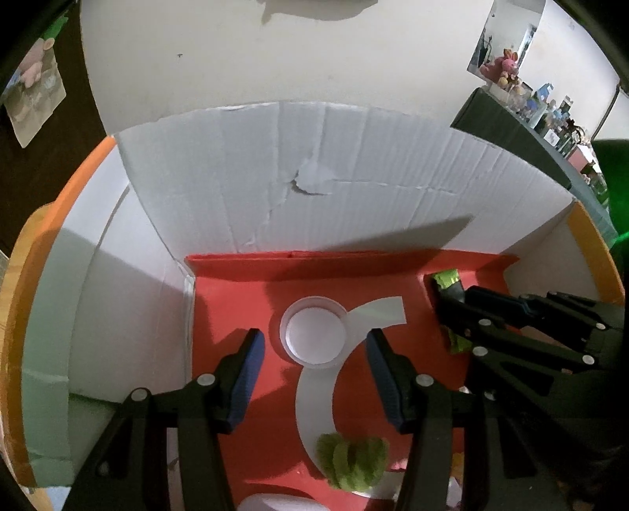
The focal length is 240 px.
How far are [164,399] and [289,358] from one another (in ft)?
0.24

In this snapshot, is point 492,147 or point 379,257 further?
point 379,257

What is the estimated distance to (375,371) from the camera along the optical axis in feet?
0.34

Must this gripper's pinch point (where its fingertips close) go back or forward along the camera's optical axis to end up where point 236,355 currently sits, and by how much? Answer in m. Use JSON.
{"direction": "back", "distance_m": 0.033}

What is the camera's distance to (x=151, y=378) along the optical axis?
8.1cm

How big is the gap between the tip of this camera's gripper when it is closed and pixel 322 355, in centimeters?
1.4

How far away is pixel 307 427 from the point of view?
0.370 ft

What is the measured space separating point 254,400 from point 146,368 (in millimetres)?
62

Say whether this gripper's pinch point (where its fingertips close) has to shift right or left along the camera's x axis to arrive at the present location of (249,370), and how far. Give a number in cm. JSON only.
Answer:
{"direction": "left", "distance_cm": 2.9}

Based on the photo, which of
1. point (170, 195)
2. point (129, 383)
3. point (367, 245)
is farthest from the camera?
point (367, 245)

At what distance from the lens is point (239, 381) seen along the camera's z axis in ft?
0.28

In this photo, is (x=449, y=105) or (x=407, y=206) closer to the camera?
(x=407, y=206)

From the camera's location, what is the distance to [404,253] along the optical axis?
143mm

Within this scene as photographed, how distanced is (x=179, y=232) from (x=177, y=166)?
0.04m

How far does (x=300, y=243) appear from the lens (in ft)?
0.42

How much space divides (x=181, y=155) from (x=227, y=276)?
0.08 meters

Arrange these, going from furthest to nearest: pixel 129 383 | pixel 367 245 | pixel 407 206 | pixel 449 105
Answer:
pixel 449 105 > pixel 367 245 > pixel 407 206 > pixel 129 383

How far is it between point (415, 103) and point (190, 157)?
3.780 ft

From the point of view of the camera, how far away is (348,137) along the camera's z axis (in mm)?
79

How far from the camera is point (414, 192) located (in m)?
0.10

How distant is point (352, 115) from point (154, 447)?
13.3 centimetres

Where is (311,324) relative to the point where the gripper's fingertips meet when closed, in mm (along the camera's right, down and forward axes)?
(-2, -5, 9)

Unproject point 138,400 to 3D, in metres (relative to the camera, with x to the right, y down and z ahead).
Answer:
(-0.064, 0.047, 0.061)

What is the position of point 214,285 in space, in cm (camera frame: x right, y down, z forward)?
(-6.3, 0.8, 14.2)

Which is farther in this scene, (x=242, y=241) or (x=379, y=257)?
(x=379, y=257)

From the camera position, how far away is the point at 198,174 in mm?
81

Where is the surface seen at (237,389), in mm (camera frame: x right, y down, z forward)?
(-30, 45, 82)
